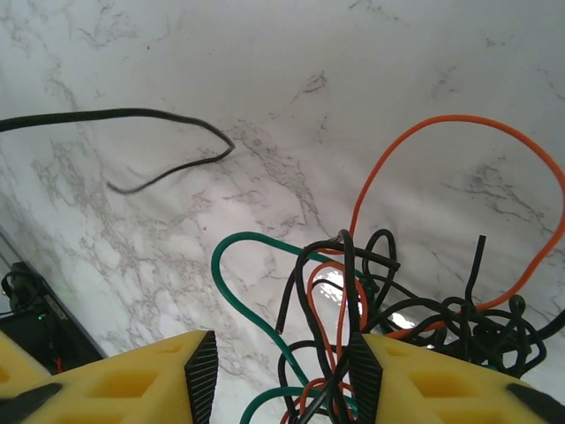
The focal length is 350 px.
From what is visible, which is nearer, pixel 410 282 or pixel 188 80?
pixel 410 282

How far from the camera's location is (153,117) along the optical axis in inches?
9.40

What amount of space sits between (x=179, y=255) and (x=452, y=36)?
19.7 centimetres

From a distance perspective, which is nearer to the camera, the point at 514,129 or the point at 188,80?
the point at 514,129

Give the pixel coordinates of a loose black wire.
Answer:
(166,115)

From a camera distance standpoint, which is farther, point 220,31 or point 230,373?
point 230,373

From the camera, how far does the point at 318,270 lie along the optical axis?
0.572ft

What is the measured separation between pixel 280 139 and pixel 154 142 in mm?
106

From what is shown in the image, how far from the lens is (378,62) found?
0.148 meters

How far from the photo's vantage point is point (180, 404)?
0.066 m

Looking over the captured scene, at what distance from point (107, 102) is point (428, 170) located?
24.4 cm

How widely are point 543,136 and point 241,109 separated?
0.139m

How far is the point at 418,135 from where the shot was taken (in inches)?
5.60

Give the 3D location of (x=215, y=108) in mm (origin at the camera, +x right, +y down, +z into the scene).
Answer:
(-39, -63, 205)

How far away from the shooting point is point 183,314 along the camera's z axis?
24.3 cm

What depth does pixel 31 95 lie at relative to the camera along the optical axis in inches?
13.64

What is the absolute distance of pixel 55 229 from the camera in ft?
1.140

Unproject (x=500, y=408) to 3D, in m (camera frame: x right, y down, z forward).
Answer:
(0.036, 0.032, 0.057)
